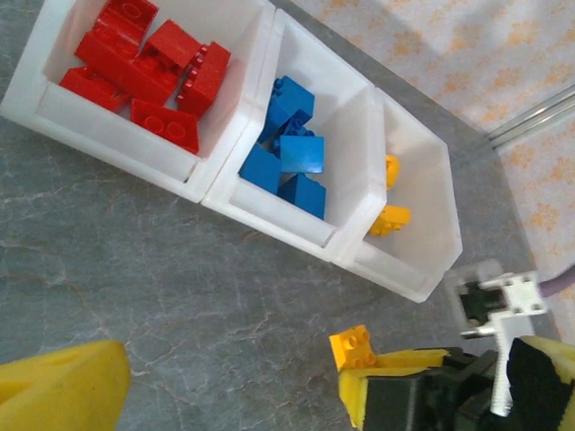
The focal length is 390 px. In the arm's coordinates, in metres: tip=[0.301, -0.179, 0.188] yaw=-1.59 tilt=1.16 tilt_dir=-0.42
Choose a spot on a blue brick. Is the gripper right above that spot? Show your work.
Blue brick: at (292, 101)
Spot straight below the gripper: (102, 409)
Offset right in the picture ~ 0.079 m
Offset up in the picture ~ 0.249 m
Picture right, in the arm's axes = (cos(yaw), sin(yaw)) = (cos(-1.59), sin(-1.59)) = (-0.019, -1.000)
Picture up, in the arm's axes = (-sin(yaw), cos(yaw)) = (1.000, -0.019)
Move = offset right * picture right + offset up * picture up = 0.079 * (-0.019, -1.000) + 0.249 * (1.000, -0.019) = (0.247, -0.084) m
New position = tip + move = (0.301, -0.179) + (0.247, -0.084) = (0.548, -0.263) m
Distance to move = sqrt(0.247**2 + (-0.084)**2) = 0.261 m
Lined up (within 0.02 m)? 0.261 >= 0.02, so no
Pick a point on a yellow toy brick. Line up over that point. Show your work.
Yellow toy brick: at (393, 218)
Spot straight below the gripper: (102, 409)
Offset right in the picture ~ 0.220 m
Offset up in the picture ~ 0.186 m
Picture right, in the arm's axes = (cos(yaw), sin(yaw)) = (cos(-1.59), sin(-1.59)) = (-0.019, -1.000)
Picture up, in the arm's axes = (-sin(yaw), cos(yaw)) = (1.000, -0.019)
Move = offset right * picture right + offset up * picture up = 0.220 * (-0.019, -1.000) + 0.186 * (1.000, -0.019) = (0.182, -0.224) m
New position = tip + move = (0.301, -0.179) + (0.182, -0.224) = (0.483, -0.403) m
Distance to move = sqrt(0.182**2 + (-0.224)**2) = 0.289 m
Lined up before the move (within 0.02 m)? 0.289 >= 0.02, so no
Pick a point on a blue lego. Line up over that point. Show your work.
Blue lego: at (306, 193)
Spot straight below the gripper: (102, 409)
Offset right in the picture ~ 0.107 m
Offset up in the picture ~ 0.167 m
Picture right, in the arm's axes = (cos(yaw), sin(yaw)) = (cos(-1.59), sin(-1.59)) = (-0.019, -1.000)
Picture up, in the arm's axes = (-sin(yaw), cos(yaw)) = (1.000, -0.019)
Move = offset right * picture right + offset up * picture up = 0.107 * (-0.019, -1.000) + 0.167 * (1.000, -0.019) = (0.165, -0.110) m
New position = tip + move = (0.301, -0.179) + (0.165, -0.110) = (0.466, -0.289) m
Distance to move = sqrt(0.165**2 + (-0.110)**2) = 0.198 m
Lined up before the move (within 0.02 m)? 0.198 >= 0.02, so no
